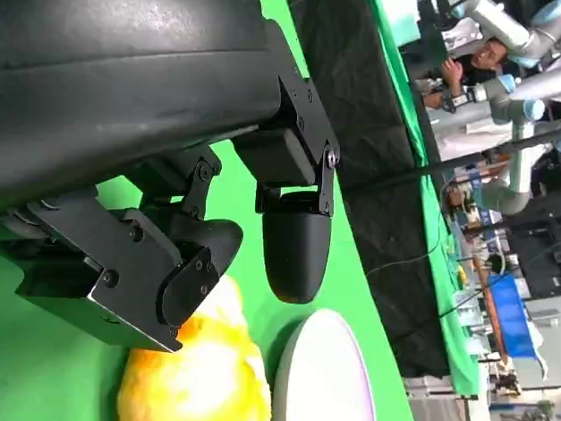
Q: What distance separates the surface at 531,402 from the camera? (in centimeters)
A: Roughly 488.3 centimeters.
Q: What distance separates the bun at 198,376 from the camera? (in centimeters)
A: Roughly 15.0 centimeters.
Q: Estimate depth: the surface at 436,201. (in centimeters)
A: Roughly 106.4 centimeters.
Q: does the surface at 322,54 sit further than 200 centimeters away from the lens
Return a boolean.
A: False
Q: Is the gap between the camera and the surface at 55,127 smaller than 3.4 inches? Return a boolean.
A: True
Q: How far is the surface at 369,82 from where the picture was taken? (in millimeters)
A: Roughly 904 millimeters.
